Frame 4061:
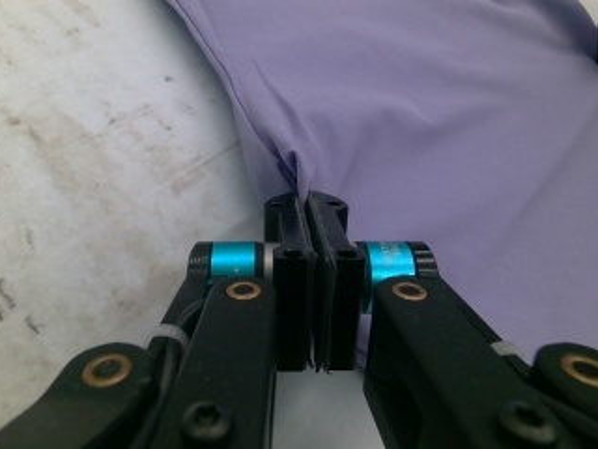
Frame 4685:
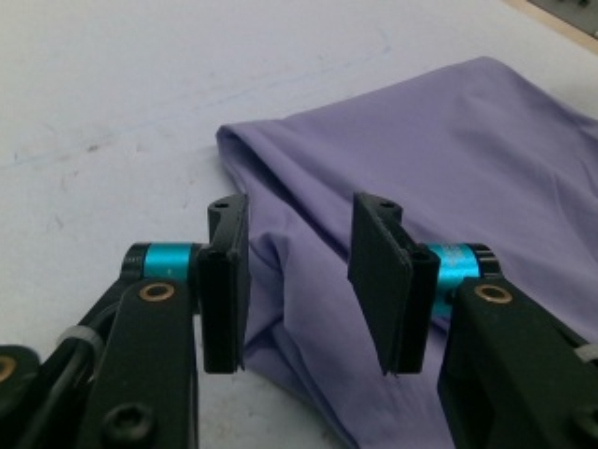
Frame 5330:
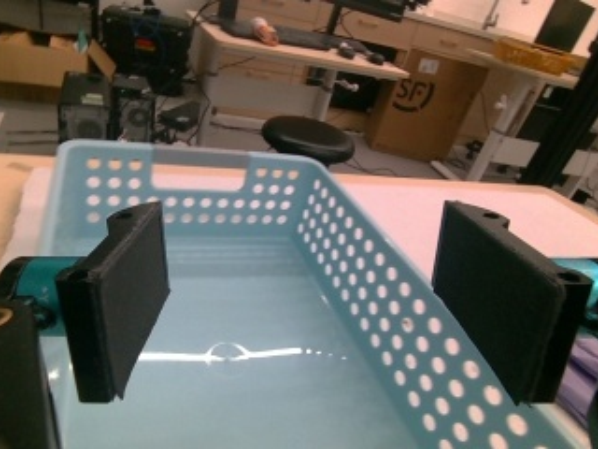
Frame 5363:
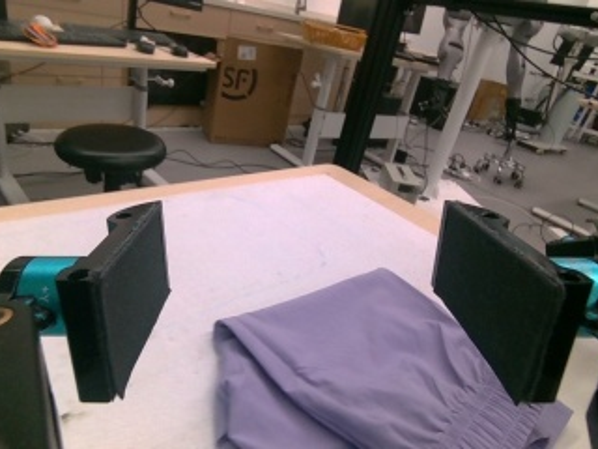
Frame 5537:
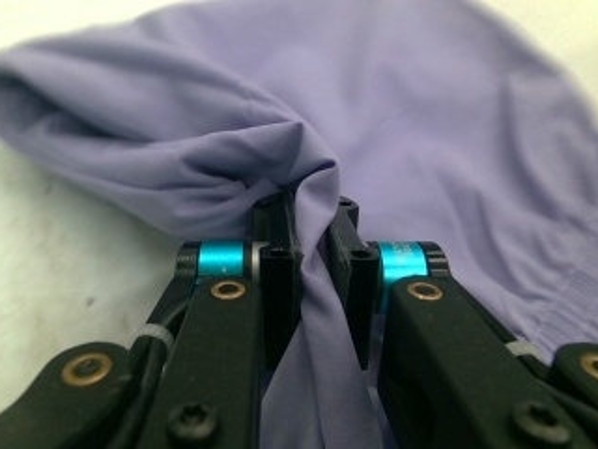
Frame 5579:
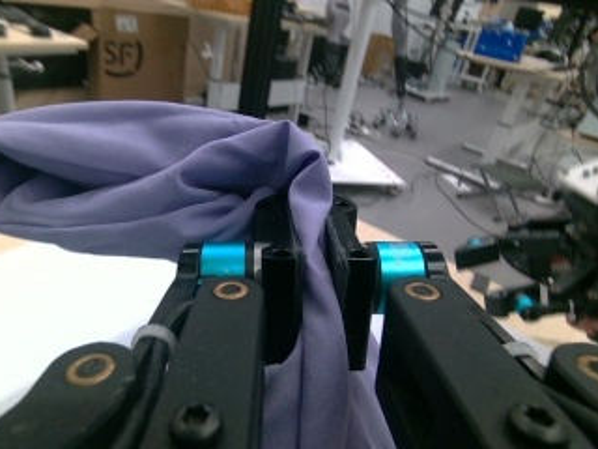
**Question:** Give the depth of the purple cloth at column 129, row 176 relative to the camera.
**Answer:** 4.3 in

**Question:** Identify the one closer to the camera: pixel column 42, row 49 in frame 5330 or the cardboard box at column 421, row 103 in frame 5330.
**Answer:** pixel column 42, row 49 in frame 5330

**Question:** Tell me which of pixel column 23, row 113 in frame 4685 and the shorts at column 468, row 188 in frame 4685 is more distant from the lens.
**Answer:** the shorts at column 468, row 188 in frame 4685

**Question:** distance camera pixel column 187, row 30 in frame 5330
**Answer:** 98.5 in

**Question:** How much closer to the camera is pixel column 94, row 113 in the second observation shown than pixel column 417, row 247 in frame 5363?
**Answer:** 14.1 in

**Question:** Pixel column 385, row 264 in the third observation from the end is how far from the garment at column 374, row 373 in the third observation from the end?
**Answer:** 7.5 in

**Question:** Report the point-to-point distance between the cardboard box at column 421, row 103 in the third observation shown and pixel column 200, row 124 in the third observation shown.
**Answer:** 60.3 in

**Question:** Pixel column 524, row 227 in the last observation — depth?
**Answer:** 15.5 in

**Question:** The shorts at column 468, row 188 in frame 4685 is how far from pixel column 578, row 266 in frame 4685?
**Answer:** 2.2 in

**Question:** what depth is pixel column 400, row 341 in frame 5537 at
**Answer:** 2.8 in

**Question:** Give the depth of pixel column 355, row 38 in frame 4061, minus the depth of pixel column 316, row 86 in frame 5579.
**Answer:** -123.6 in

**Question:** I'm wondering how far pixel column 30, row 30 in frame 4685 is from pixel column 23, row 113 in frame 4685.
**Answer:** 2.7 in

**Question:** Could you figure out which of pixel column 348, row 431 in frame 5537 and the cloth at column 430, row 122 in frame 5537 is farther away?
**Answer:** the cloth at column 430, row 122 in frame 5537

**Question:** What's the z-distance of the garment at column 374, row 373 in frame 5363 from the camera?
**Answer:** 11.9 in

